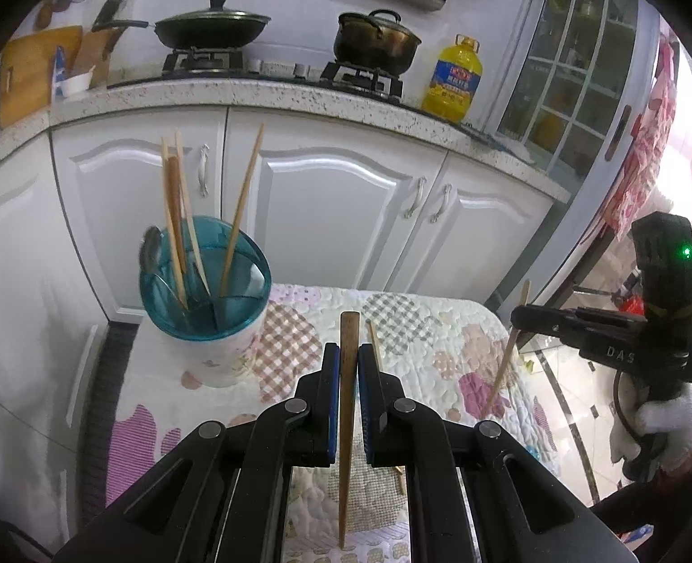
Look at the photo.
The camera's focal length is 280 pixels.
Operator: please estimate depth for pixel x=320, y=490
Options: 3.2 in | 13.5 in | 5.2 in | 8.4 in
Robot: 8.4 in
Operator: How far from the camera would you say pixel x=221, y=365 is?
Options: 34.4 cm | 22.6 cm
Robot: 22.6 cm
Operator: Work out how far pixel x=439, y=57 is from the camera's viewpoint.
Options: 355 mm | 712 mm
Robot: 712 mm
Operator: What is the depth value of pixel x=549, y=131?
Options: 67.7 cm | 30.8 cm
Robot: 67.7 cm
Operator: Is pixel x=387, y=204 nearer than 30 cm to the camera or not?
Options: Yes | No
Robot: No
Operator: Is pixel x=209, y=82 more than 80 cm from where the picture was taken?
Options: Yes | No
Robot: No
